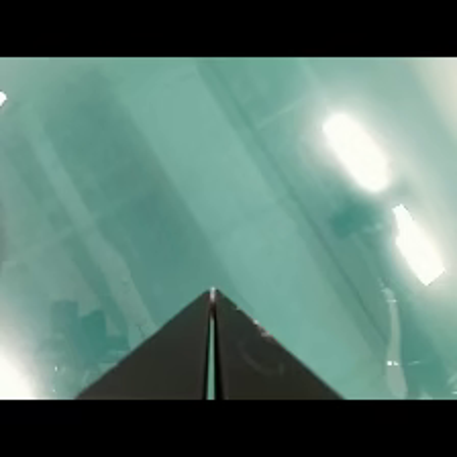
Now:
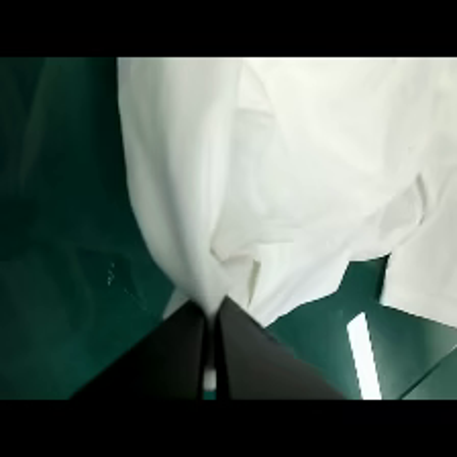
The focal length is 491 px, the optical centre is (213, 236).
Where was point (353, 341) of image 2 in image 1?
out of view
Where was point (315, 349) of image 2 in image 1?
out of view
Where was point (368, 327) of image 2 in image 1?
out of view
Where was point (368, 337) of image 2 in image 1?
out of view
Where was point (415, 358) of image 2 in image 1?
out of view
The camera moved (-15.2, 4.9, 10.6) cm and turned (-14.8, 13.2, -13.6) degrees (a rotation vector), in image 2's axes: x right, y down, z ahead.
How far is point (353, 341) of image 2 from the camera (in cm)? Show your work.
In image 1: out of view, so can't triangulate
Depth ≈ 42.6 cm
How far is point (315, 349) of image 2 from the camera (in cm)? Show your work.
In image 1: out of view, so can't triangulate
Depth ≈ 40.4 cm
